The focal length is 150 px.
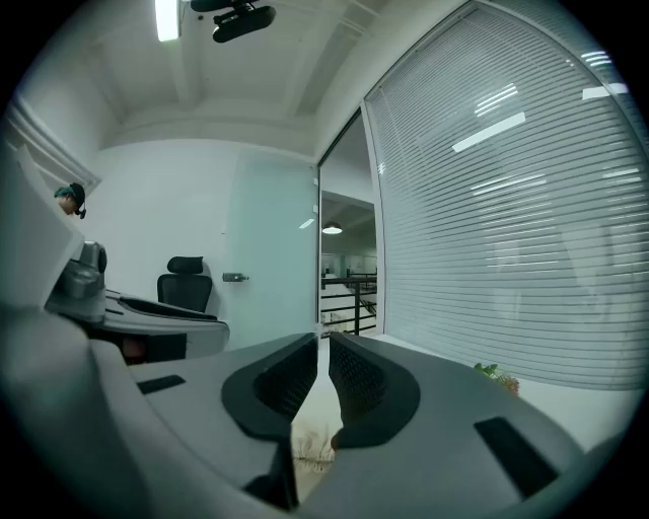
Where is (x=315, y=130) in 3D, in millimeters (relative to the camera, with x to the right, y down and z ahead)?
(-114, -1795, 1764)

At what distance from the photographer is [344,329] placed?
2.135 metres

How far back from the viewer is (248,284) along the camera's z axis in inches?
51.74

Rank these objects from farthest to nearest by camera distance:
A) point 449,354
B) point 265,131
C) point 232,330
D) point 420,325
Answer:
point 265,131 → point 232,330 → point 420,325 → point 449,354

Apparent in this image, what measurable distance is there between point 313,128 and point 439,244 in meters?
2.286

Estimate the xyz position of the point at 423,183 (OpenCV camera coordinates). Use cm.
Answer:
(41.8, -31.2, 53.7)

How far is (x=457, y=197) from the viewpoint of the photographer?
0.412 m

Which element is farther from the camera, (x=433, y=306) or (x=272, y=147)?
(x=272, y=147)

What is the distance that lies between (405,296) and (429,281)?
0.447ft

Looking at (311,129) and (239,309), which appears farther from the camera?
(311,129)

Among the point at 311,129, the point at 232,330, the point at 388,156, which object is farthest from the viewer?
the point at 311,129

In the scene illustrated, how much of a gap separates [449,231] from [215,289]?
1.655m

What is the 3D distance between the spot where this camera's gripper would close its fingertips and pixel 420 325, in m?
0.622

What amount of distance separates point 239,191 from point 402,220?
1461 millimetres

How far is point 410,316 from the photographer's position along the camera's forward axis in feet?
1.903

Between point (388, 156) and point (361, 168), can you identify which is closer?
point (388, 156)

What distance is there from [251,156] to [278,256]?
3.807ft

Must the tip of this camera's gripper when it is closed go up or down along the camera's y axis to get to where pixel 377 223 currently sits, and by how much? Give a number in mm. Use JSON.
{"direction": "up", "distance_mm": 240}

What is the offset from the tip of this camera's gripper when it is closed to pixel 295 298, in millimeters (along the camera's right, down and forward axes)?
(-279, 354, 1384)

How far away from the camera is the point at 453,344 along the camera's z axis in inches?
15.46

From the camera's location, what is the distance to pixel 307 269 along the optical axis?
1.571 m

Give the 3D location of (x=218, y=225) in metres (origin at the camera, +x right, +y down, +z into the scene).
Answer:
(-0.988, -0.306, 1.246)

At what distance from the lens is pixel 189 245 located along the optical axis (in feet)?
3.694

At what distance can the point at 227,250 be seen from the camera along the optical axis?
1.258 metres

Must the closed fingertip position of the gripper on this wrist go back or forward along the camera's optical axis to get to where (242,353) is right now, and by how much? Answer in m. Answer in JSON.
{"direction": "back", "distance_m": 0.039}

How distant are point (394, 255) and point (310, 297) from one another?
3.579 ft

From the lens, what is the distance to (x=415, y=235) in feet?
1.920
